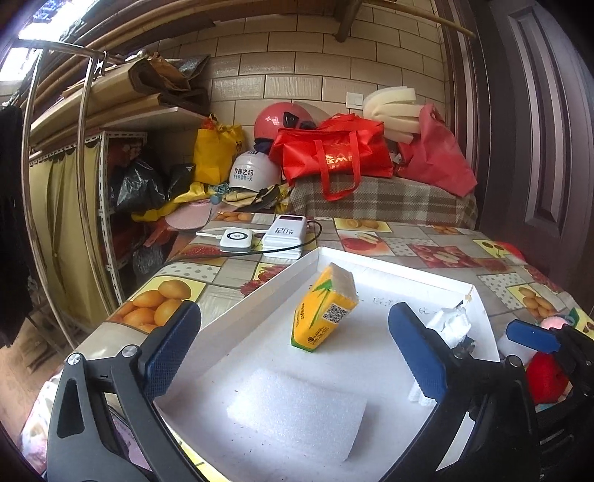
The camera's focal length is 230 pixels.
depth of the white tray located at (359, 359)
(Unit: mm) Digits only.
194
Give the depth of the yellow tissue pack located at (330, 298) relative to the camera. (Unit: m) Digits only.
0.173
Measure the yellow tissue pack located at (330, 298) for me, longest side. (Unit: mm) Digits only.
88
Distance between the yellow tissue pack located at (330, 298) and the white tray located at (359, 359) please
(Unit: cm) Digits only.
8.0
